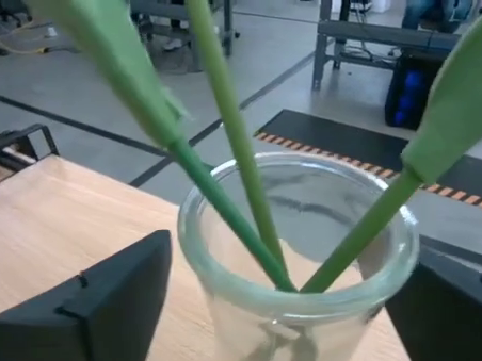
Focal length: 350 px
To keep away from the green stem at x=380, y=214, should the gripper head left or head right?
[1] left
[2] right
[1] left
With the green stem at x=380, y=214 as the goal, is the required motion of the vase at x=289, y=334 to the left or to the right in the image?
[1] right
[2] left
[1] right
